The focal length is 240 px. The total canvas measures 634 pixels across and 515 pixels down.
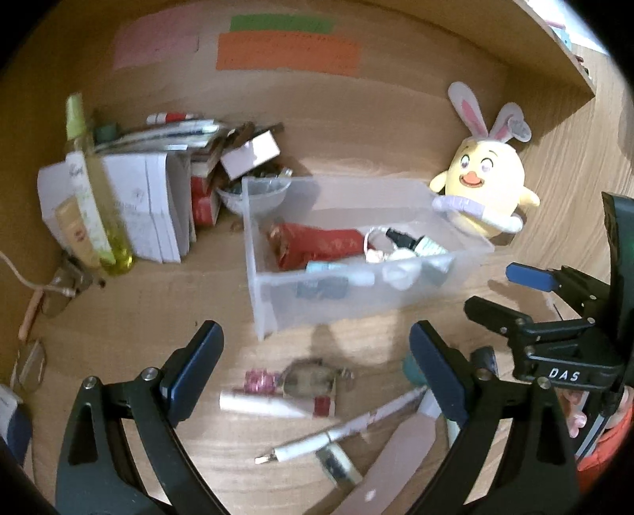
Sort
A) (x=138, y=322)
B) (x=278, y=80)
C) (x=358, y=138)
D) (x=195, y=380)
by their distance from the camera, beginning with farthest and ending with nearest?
(x=358, y=138)
(x=278, y=80)
(x=138, y=322)
(x=195, y=380)

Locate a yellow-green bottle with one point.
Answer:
(94, 190)

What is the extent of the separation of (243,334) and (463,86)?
490 millimetres

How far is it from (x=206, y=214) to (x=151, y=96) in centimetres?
22.2

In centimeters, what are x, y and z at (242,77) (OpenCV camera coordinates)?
(-10.7, -25.6, 26.8)

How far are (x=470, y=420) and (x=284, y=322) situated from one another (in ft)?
0.551

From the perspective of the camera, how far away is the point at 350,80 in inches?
11.66

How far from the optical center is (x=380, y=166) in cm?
40.3

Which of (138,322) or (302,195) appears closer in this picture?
(138,322)

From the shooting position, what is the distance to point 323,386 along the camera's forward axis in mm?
166

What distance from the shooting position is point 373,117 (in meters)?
0.342

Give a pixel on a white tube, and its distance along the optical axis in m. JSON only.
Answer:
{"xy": [269, 406], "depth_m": 0.146}

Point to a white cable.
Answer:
(336,436)

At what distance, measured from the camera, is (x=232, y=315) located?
8.56 inches

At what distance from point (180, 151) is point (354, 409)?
28.1 centimetres

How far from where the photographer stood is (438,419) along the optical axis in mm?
150

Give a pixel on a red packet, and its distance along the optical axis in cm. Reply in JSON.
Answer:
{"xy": [317, 243], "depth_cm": 28.1}

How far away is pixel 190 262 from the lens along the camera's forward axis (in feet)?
0.865

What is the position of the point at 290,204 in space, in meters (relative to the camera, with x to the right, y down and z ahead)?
(-0.033, -0.066, 0.302)

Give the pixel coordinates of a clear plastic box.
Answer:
(357, 305)

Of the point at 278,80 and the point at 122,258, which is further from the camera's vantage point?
the point at 278,80

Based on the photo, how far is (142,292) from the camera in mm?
217
